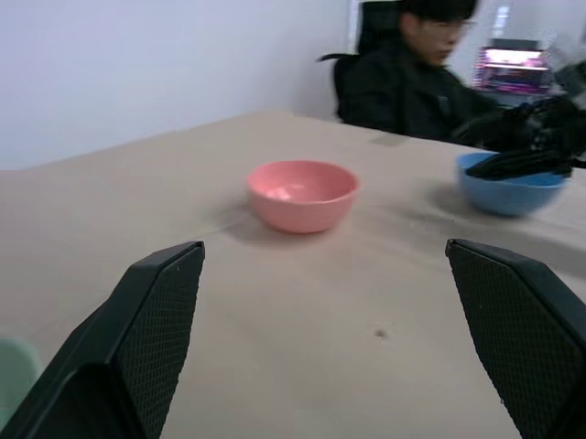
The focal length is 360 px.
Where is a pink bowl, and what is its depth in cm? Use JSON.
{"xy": [312, 194], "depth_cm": 46.1}
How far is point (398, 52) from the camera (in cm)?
93.6
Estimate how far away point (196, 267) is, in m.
0.10
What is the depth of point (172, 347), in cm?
7.6
